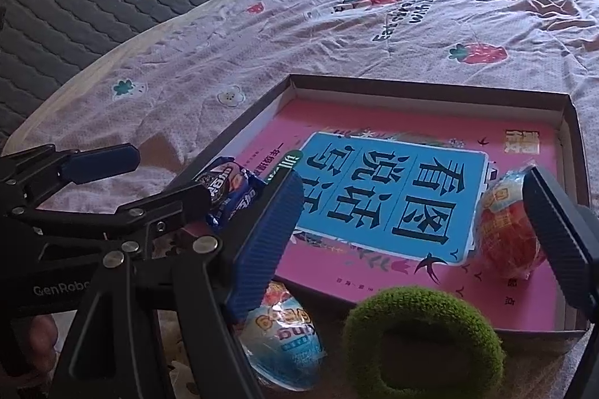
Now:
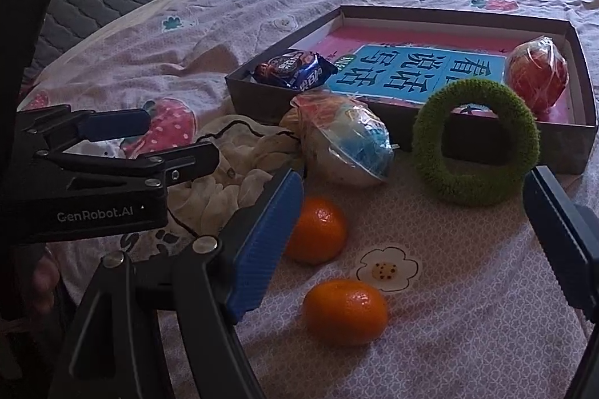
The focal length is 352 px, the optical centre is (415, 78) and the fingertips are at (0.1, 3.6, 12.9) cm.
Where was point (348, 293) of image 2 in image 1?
out of view
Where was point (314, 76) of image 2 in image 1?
[246, 202]
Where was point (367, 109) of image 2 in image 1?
[288, 303]
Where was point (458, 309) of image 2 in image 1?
out of view
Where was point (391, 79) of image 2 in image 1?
[338, 203]
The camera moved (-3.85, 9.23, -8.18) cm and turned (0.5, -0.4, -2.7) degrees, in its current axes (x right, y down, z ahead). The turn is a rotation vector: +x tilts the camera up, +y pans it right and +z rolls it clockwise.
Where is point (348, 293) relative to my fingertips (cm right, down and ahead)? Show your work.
Match in image 1: out of view, so can't triangulate
Depth ≈ 13.1 cm
Right of the camera ≈ -2.9 cm
Down from the camera ≈ 9.4 cm
Offset = (right, down, depth) - fingertips = (-2.9, 9.4, 13.1) - (0.1, 3.6, 12.9) = (-3.0, 5.8, 0.2) cm
If I closed now, would that point be between the fingertips? no
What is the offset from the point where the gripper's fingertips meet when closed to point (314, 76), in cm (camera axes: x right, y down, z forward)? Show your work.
Match in image 1: (246, 202)
Lens distortion: too large to triangulate
Depth ≈ 31.7 cm
Right of the camera ≈ -9.3 cm
Down from the camera ≈ -0.3 cm
Offset = (right, down, depth) - fingertips = (-9.3, -0.3, 31.7) - (0.1, 3.6, 12.9) = (-9.4, -3.9, 18.8) cm
If I closed now, would that point be between the fingertips? no
